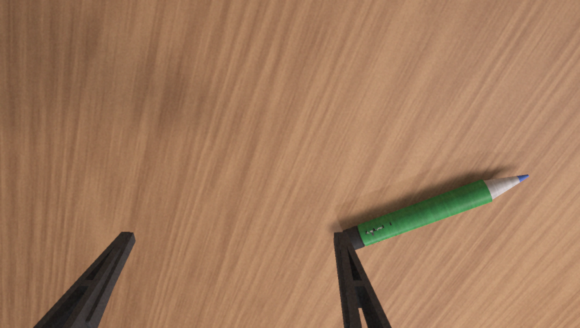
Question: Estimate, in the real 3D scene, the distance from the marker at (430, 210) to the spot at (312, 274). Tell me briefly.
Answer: Approximately 7.8cm.

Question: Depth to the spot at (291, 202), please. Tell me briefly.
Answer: It's roughly 20.7cm from the lens.

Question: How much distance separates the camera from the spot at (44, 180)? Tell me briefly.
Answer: I'd estimate 19.9cm.

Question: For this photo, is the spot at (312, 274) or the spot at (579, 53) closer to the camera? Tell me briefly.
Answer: The spot at (579, 53) is nearer the lens.

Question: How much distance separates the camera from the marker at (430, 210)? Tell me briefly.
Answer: 19.7cm or so.

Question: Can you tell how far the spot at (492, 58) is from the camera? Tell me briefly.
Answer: Its depth is about 16.9cm.

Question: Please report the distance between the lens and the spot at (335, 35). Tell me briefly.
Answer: 16.3cm.

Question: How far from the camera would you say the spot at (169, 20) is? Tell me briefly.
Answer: Its depth is about 16.0cm.

